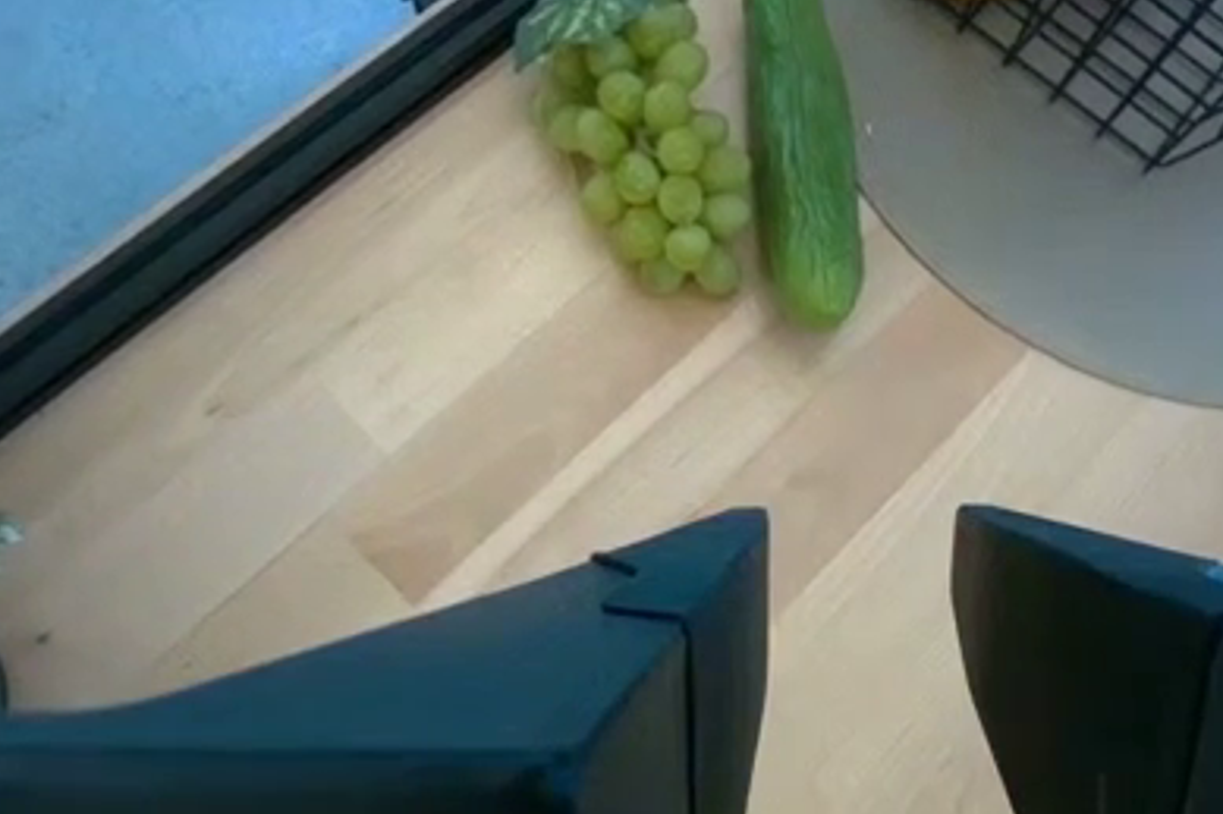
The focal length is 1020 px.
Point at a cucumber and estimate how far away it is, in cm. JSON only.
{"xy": [800, 105], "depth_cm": 39.8}
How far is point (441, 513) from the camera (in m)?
0.366
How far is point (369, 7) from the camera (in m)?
1.315
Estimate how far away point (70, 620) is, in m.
0.338
